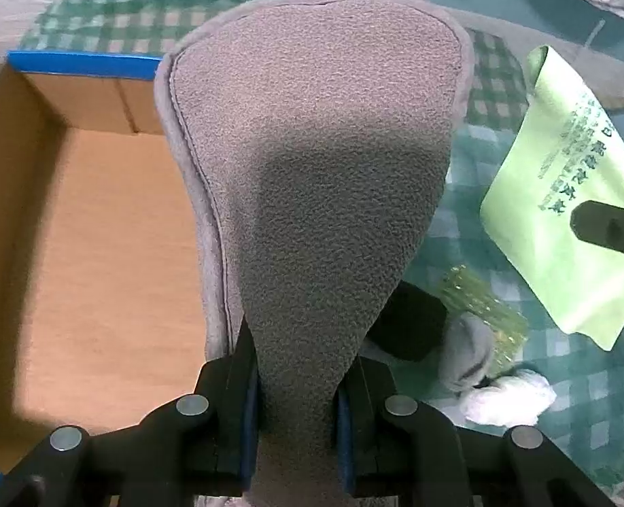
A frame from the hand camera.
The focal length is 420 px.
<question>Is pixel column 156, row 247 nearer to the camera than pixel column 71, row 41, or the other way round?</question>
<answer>pixel column 156, row 247</answer>
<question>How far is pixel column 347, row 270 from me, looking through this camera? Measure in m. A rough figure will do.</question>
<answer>around 0.09 m</answer>
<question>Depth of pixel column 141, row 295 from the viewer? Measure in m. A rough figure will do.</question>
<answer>around 0.31 m</answer>
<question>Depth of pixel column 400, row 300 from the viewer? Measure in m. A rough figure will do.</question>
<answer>around 0.32 m</answer>
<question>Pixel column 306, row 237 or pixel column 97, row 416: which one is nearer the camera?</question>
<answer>pixel column 306, row 237</answer>
